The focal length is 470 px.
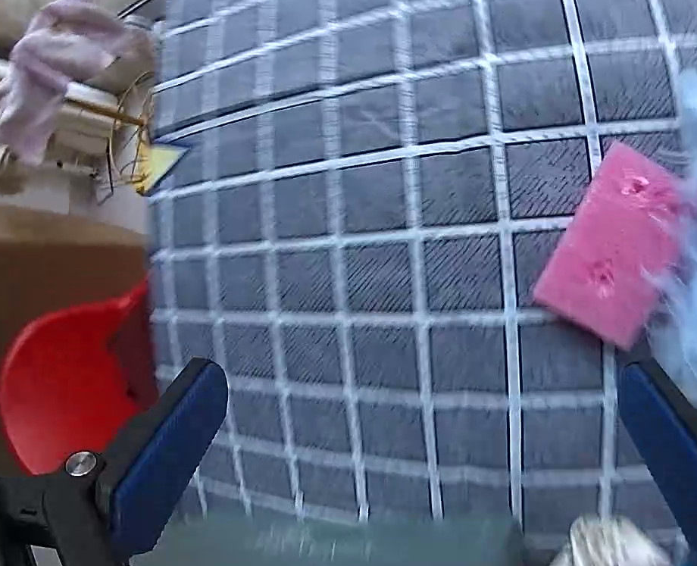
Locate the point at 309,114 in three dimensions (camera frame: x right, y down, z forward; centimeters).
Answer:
(-2.3, -9.1, 24.3)

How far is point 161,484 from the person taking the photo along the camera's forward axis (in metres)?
0.081

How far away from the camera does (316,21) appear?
237 millimetres

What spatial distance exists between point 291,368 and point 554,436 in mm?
145

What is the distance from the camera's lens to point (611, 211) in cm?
16.7

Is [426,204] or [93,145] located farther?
[93,145]

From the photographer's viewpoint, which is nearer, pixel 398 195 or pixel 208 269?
pixel 398 195

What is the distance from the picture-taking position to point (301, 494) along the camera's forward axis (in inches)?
10.55

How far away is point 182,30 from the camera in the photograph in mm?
286

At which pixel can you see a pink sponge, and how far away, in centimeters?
(611, 254), 16.9 centimeters

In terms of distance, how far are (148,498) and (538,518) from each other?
0.198 m

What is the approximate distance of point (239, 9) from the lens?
0.859 feet

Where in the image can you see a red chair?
(70,387)

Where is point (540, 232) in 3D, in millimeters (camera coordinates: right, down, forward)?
(85, -22, 192)

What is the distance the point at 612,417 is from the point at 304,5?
0.277 meters

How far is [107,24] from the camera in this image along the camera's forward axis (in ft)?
2.291

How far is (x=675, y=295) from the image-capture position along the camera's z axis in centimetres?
15.9

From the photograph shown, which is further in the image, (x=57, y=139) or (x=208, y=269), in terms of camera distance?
(x=57, y=139)

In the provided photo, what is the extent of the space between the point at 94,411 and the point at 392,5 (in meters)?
0.713
